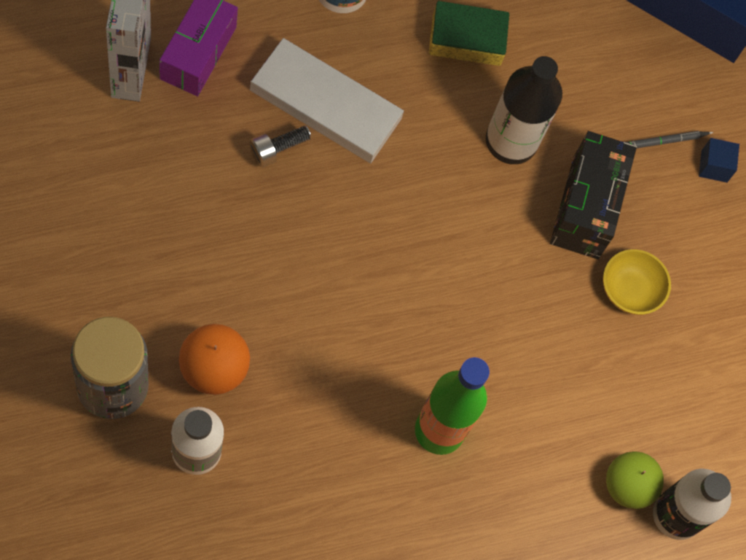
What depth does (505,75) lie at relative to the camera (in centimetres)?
203.3

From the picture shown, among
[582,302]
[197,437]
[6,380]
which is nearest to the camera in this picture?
[197,437]

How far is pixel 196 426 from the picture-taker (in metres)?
1.703

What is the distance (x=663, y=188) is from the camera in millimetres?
2003

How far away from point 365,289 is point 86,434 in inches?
14.67

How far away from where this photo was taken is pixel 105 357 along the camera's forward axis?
5.567ft

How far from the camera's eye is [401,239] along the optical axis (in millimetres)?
1935

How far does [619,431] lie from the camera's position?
188.1 cm

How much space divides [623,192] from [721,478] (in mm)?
380

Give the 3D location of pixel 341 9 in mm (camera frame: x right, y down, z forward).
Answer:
(-41, -346, 2029)

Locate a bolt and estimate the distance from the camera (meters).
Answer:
(273, 146), 1.929 meters

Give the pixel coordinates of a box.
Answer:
[593,195]

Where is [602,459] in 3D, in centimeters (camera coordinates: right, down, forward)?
(27.1, 21.2, 186.6)

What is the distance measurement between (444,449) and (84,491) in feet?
1.352

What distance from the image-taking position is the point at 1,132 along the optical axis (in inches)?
75.66

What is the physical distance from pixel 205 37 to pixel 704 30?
0.648 metres

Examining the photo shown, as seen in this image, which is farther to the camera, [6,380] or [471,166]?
[471,166]

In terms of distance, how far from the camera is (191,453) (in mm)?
1724
